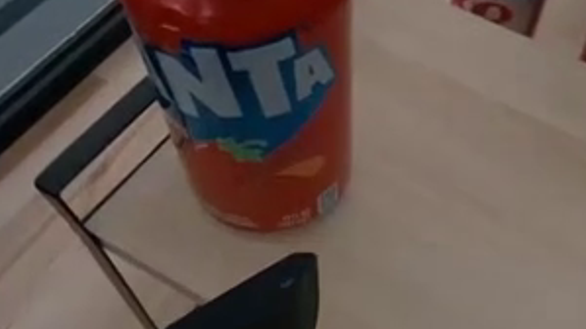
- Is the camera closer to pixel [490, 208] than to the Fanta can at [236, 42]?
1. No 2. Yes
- 1
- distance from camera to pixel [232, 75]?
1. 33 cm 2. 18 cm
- 2
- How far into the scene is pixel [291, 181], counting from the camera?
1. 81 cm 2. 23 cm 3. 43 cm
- 2
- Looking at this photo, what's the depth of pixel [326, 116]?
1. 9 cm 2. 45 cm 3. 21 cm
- 3
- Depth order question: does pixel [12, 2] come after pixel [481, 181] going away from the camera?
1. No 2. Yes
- 2
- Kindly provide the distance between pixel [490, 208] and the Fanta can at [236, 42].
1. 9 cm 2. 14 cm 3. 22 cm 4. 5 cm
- 2
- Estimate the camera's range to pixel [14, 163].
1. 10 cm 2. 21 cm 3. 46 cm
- 3
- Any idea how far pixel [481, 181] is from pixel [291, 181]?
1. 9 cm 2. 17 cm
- 1
